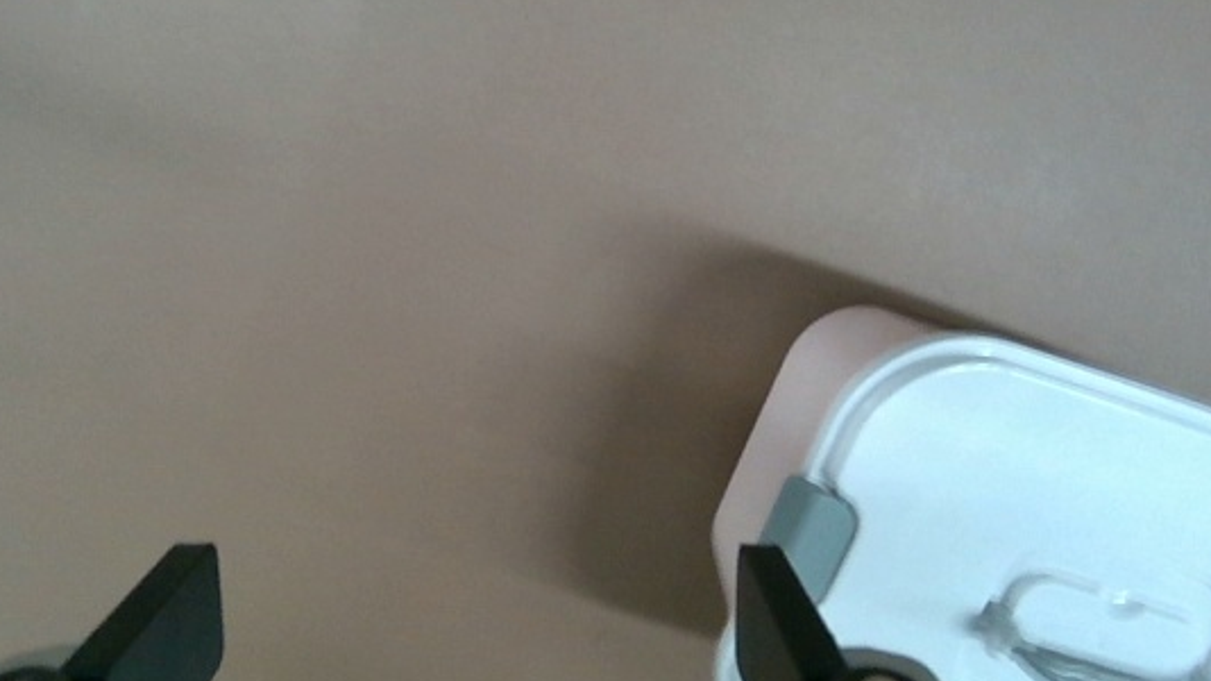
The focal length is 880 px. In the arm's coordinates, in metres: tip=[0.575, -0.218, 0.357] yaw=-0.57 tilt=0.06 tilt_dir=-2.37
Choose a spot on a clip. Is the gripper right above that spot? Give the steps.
Clip: at (810, 523)
Spot straight below the gripper: (527, 282)
Offset right in the image: about 0.128 m
Offset up in the image: about -0.088 m
Image right, in the arm's axes = (cos(yaw), sin(yaw)) = (cos(-0.57), sin(-0.57)) = (0.842, -0.540)
Image up, in the arm's axes = (-sin(yaw), cos(yaw)) = (0.540, 0.842)
Move = offset right * image right + offset up * image up = 0.128 * (0.842, -0.540) + (-0.088) * (0.540, 0.842) = (0.060, -0.143) m
Target = tip + move = (0.575, -0.218) + (0.060, -0.143) = (0.635, -0.361) m
Distance to move = sqrt(0.060^2 + (-0.143)^2) = 0.155 m
Lined up (within 0.02 m)? 0.155 >= 0.02, so no
